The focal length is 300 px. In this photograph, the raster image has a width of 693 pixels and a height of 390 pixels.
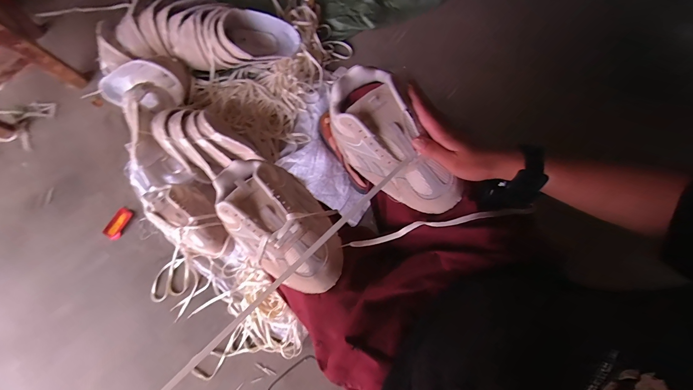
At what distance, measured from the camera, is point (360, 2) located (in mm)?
1036

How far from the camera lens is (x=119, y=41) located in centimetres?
90.4

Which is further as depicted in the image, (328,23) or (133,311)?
(328,23)

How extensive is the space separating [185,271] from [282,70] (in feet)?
2.277

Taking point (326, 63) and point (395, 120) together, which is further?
point (326, 63)

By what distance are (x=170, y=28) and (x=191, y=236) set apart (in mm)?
620

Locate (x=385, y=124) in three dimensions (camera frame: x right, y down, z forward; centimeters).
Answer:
(5.5, -9.8, 42.0)

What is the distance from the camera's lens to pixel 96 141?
96.2 centimetres

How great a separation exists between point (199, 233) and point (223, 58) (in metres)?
0.535

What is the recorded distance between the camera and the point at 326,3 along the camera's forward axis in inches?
40.99

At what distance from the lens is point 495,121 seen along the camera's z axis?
127.1 centimetres

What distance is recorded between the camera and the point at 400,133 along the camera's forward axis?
42.1cm

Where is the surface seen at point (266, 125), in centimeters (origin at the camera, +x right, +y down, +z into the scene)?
(-25.5, -22.3, 96.4)

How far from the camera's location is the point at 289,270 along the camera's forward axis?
44.6 centimetres

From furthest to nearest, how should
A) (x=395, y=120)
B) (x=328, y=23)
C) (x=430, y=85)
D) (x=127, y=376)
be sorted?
(x=430, y=85) → (x=328, y=23) → (x=127, y=376) → (x=395, y=120)

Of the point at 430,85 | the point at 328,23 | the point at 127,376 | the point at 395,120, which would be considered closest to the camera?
the point at 395,120

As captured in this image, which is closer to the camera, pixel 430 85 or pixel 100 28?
pixel 100 28

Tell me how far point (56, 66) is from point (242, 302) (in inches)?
34.81

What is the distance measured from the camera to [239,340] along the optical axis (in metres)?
0.870

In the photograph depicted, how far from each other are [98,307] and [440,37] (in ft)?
4.556

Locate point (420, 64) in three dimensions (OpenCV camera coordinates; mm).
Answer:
(286, -503, 1159)

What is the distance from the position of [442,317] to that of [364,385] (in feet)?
0.494

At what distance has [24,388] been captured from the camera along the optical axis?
86.0cm
